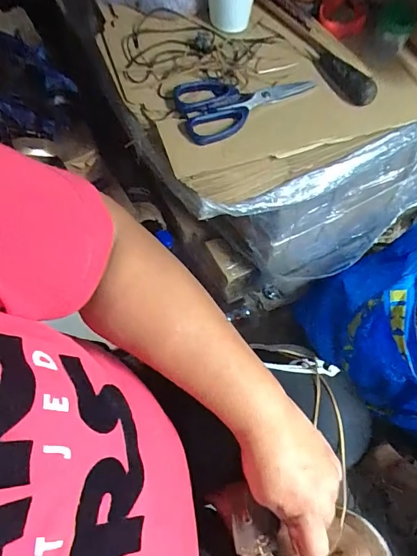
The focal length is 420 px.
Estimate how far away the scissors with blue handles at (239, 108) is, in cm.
50.8
